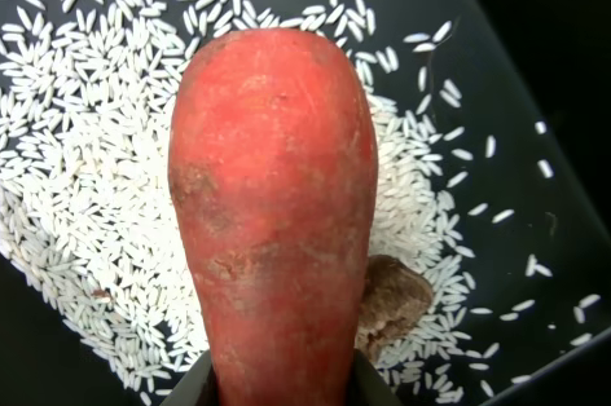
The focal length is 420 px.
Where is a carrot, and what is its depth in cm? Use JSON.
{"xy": [273, 170], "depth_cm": 6.8}
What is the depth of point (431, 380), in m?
0.149
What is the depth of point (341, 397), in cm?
8.4
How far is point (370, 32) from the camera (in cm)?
12.4
